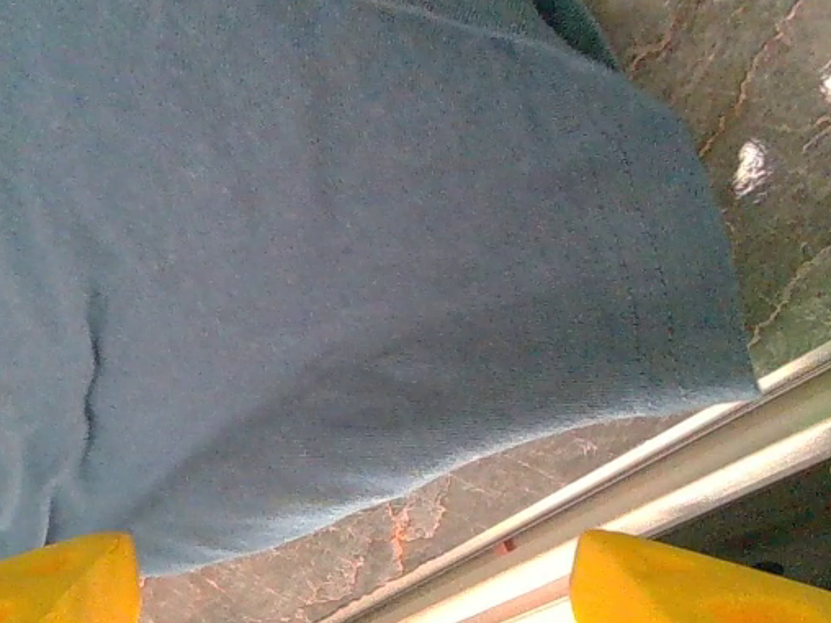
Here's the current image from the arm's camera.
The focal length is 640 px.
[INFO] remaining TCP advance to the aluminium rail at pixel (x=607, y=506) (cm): 7.4
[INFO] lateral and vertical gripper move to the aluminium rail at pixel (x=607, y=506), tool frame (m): right 0.074, down 0.057
